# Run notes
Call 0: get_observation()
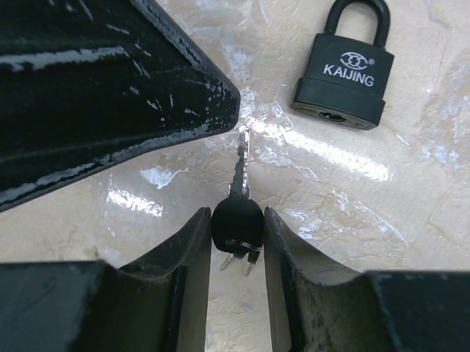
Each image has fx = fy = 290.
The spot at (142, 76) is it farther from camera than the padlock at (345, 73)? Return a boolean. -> false
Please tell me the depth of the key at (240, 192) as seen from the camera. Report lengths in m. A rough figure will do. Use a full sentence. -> Along the camera's viewing axis, the key at (240, 192) is 0.14 m out.
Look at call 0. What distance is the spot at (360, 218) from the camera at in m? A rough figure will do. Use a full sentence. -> From the look of it, the spot at (360, 218) is 0.21 m from the camera.
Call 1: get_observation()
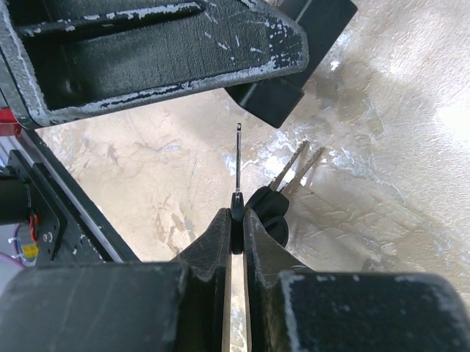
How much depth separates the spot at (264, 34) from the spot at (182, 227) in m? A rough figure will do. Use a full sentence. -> How much farther the spot at (182, 227) is than the spot at (264, 34) from the camera: 0.16 m.
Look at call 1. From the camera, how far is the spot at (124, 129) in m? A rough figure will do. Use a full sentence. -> The spot at (124, 129) lies at roughly 0.29 m from the camera.
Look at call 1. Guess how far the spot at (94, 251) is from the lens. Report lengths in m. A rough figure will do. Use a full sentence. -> The range from the camera to the spot at (94, 251) is 0.33 m.
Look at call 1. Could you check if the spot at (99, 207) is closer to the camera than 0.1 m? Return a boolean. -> false
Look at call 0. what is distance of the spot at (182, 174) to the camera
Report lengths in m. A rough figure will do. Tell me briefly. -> The depth at the spot at (182, 174) is 0.21 m.
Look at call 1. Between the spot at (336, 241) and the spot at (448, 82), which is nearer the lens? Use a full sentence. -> Between the spot at (448, 82) and the spot at (336, 241), the lens is nearest to the spot at (448, 82).
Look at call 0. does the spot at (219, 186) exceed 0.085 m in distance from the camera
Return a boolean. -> true
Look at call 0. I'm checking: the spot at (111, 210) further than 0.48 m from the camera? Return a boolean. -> false
